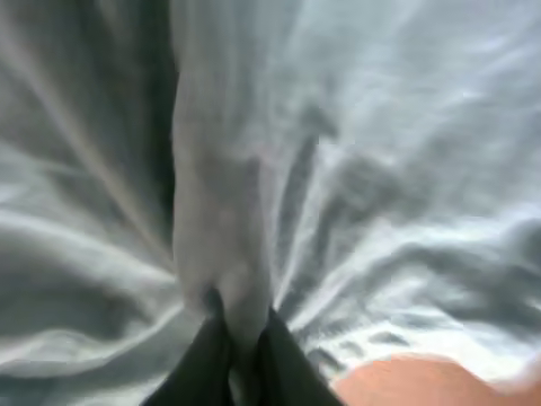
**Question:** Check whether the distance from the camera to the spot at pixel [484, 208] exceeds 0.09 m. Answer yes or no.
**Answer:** Yes

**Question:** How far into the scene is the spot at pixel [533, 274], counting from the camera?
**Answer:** Close to 15.5 cm.

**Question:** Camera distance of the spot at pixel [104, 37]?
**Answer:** About 8.0 cm.

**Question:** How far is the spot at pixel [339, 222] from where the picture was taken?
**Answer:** Around 12.2 cm.

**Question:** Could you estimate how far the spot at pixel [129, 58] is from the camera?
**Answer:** That's 8.3 cm.

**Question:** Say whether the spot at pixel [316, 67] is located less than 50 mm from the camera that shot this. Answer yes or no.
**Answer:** No

